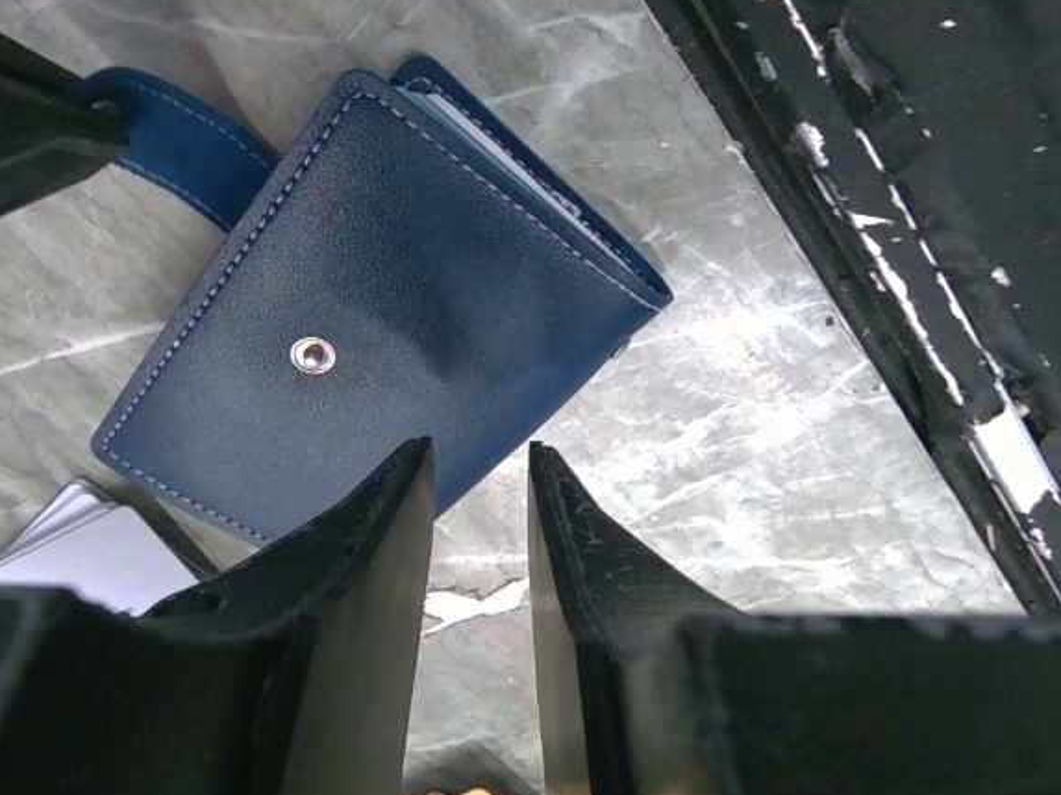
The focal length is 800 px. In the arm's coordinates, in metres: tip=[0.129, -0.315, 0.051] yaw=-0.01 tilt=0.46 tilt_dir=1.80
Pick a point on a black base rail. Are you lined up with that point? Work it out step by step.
Black base rail: at (934, 197)
Going straight down, the gripper lands at: (498, 401)
Offset right in the picture: about 0.087 m
Offset up in the picture: about 0.043 m
Picture right, in the arm's axes = (cos(yaw), sin(yaw)) = (cos(-0.01), sin(-0.01)) = (1.000, -0.010)
Picture up, in the arm's axes = (-sin(yaw), cos(yaw)) = (0.010, 1.000)
Move = offset right * picture right + offset up * picture up = 0.087 * (1.000, -0.010) + 0.043 * (0.010, 1.000) = (0.087, 0.042) m
New position = tip + move = (0.129, -0.315) + (0.087, 0.042) = (0.216, -0.273) m
Length of the move = sqrt(0.087^2 + 0.042^2) = 0.097 m
Lined up (within 0.02 m)? 0.097 >= 0.02, so no
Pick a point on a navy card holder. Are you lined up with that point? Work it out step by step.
Navy card holder: at (415, 317)
Going straight down, the gripper lands at: (498, 401)
Offset right in the picture: about -0.016 m
Offset up in the picture: about 0.020 m
Picture right, in the arm's axes = (cos(yaw), sin(yaw)) = (cos(-0.01), sin(-0.01)) = (1.000, -0.010)
Picture up, in the arm's axes = (-sin(yaw), cos(yaw)) = (0.010, 1.000)
Move = offset right * picture right + offset up * picture up = -0.016 * (1.000, -0.010) + 0.020 * (0.010, 1.000) = (-0.016, 0.020) m
New position = tip + move = (0.129, -0.315) + (-0.016, 0.020) = (0.113, -0.295) m
Length of the move = sqrt((-0.016)^2 + 0.020^2) = 0.026 m
Lined up (within 0.02 m)? 0.026 >= 0.02, so no
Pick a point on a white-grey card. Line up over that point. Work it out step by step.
White-grey card: at (91, 549)
Going straight down, the gripper lands at: (498, 401)
Offset right in the picture: about -0.113 m
Offset up in the picture: about -0.059 m
Picture right, in the arm's axes = (cos(yaw), sin(yaw)) = (cos(-0.01), sin(-0.01)) = (1.000, -0.010)
Picture up, in the arm's axes = (-sin(yaw), cos(yaw)) = (0.010, 1.000)
Move = offset right * picture right + offset up * picture up = -0.113 * (1.000, -0.010) + (-0.059) * (0.010, 1.000) = (-0.114, -0.058) m
New position = tip + move = (0.129, -0.315) + (-0.114, -0.058) = (0.015, -0.373) m
Length of the move = sqrt((-0.114)^2 + (-0.058)^2) = 0.128 m
Lined up before the move (within 0.02 m)? 0.128 >= 0.02, so no
